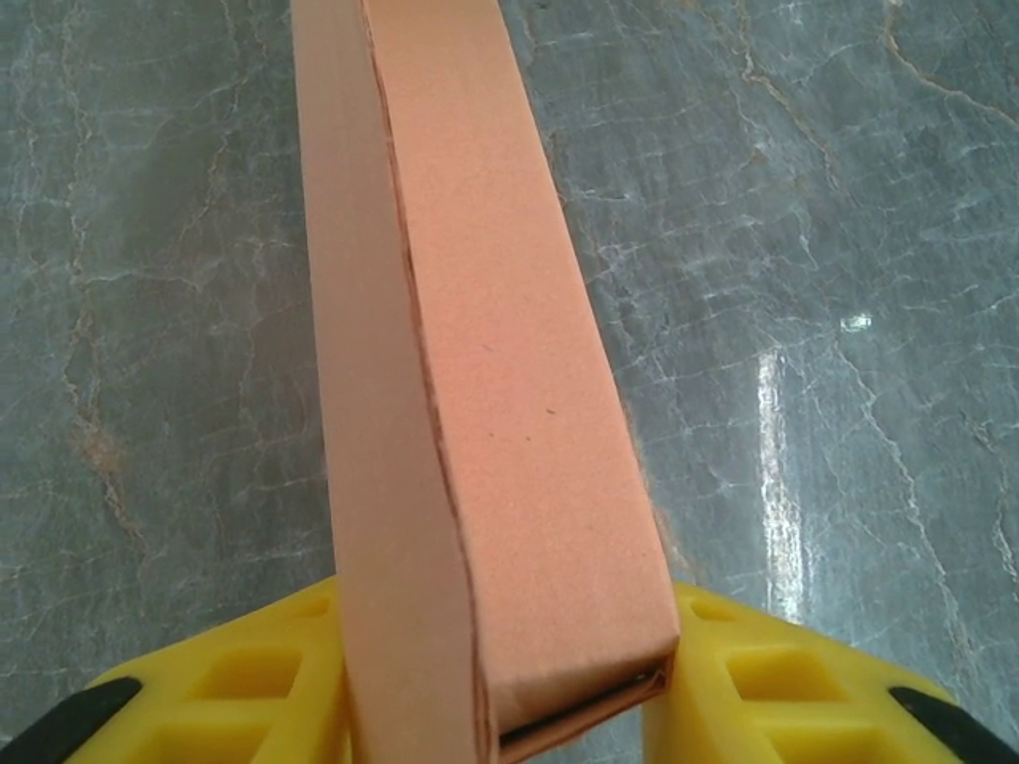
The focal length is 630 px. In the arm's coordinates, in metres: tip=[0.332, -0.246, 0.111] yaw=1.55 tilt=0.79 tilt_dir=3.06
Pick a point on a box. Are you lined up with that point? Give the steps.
Box: pixel (507, 592)
Going straight down, the gripper lands at: (509, 615)
Offset right in the image ≈ -0.002 m
Offset up in the image ≈ 0.003 m
Image right, in the arm's axes = (cos(yaw), sin(yaw)) = (cos(1.55), sin(1.55)) = (0.021, 1.000)
Image up, in the arm's axes = (-sin(yaw), cos(yaw)) = (-1.000, 0.021)
Move = offset right × image right + offset up × image up = -0.002 × (0.021, 1.000) + 0.003 × (-1.000, 0.021) = (-0.003, -0.002) m
Goal = tip + move = (0.332, -0.246) + (-0.003, -0.002) = (0.329, -0.248) m
Length of the move = √((-0.003)² + (-0.002)²) = 0.004 m
Lined up (within 0.02 m)? 0.004 < 0.02, so yes
